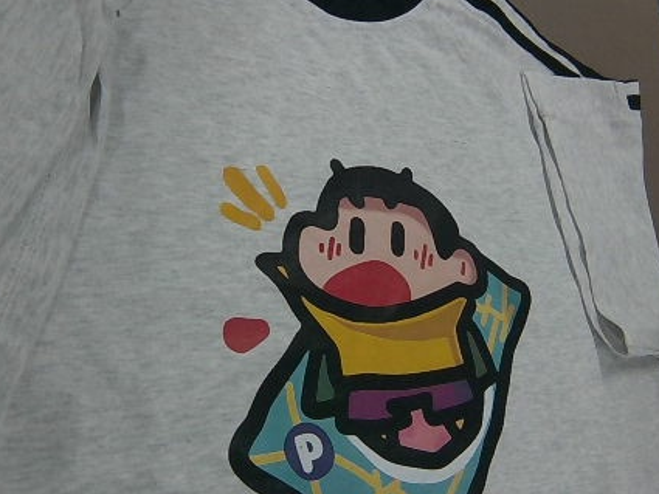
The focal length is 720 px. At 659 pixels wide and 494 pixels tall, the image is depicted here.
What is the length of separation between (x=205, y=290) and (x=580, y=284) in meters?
0.27

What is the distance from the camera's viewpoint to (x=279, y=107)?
1.203ft

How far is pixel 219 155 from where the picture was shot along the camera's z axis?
1.105ft

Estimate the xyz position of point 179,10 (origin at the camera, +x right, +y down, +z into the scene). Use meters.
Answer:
(-0.073, -0.115, 0.345)

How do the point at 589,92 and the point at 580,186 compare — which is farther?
the point at 589,92

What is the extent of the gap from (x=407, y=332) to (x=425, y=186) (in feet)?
0.29

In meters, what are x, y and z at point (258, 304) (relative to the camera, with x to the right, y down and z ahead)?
(-0.032, 0.026, 0.328)

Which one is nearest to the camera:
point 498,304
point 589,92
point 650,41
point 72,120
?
point 72,120

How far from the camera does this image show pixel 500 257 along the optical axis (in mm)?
436

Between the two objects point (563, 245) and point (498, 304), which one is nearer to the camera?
point (498, 304)

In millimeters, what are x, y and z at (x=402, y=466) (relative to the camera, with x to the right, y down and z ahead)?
(35, 106, 352)

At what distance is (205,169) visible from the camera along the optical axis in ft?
1.08

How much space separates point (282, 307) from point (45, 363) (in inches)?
4.25

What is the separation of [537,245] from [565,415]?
106 millimetres

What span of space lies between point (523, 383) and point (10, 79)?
1.016 feet

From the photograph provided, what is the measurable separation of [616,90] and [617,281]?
0.519 ft

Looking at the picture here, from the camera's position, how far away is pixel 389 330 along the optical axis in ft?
1.21

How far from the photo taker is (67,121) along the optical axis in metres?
0.30

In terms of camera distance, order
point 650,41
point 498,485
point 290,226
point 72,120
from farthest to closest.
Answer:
point 650,41 > point 498,485 > point 290,226 > point 72,120

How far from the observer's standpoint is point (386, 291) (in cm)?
37.5

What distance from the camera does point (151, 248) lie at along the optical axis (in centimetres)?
30.4

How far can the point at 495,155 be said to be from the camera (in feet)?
1.51

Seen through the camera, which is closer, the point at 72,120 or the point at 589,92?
the point at 72,120
